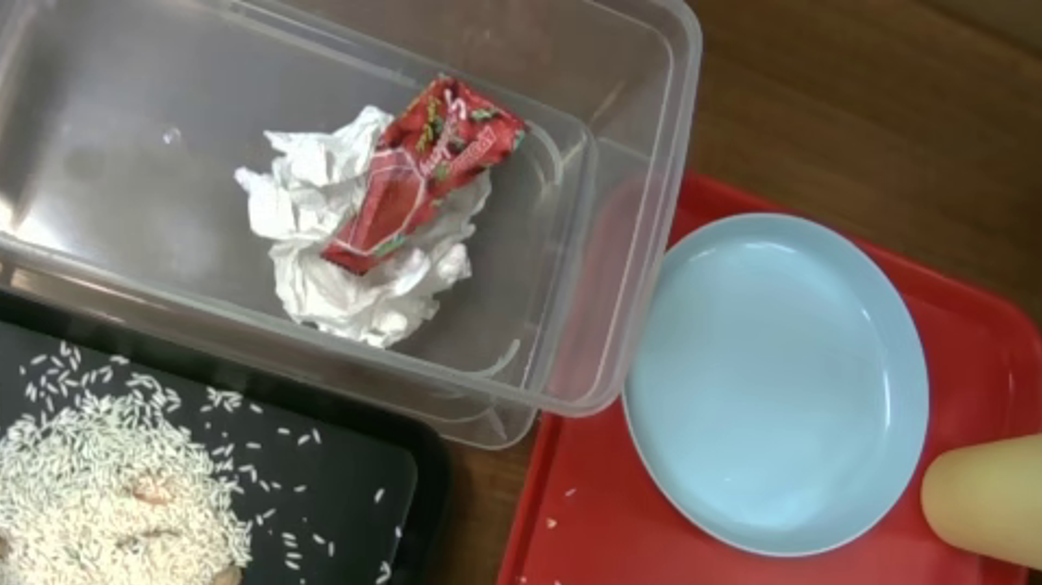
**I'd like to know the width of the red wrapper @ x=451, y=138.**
Looks like 41 mm.

